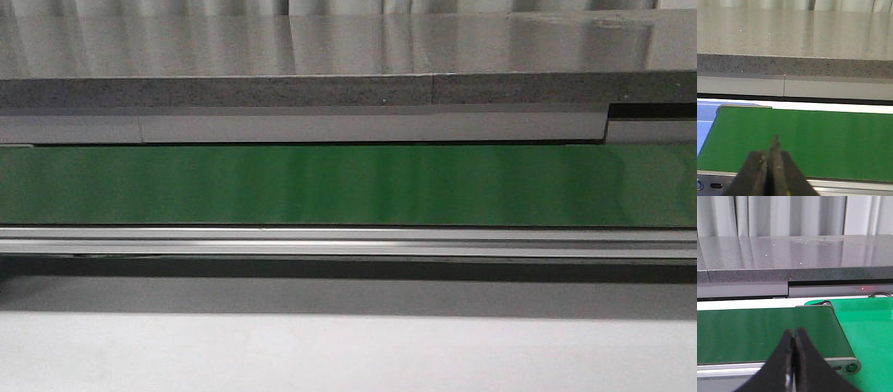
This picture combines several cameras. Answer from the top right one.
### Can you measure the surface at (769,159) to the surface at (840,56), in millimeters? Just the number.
504

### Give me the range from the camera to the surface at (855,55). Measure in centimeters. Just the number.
60.8

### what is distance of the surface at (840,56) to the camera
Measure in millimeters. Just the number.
599

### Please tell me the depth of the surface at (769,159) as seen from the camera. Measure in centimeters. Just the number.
11.5

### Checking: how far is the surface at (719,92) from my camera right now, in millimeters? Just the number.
625

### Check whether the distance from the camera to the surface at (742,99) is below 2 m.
yes

